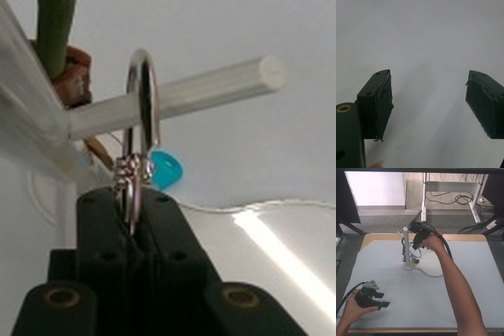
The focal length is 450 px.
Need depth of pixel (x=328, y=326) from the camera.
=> 24.0 cm
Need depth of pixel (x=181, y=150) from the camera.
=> 25.3 cm
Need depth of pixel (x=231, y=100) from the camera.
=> 9.4 cm
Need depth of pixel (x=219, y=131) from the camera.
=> 25.5 cm
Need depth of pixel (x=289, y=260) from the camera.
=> 24.2 cm
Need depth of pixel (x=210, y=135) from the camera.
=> 25.5 cm
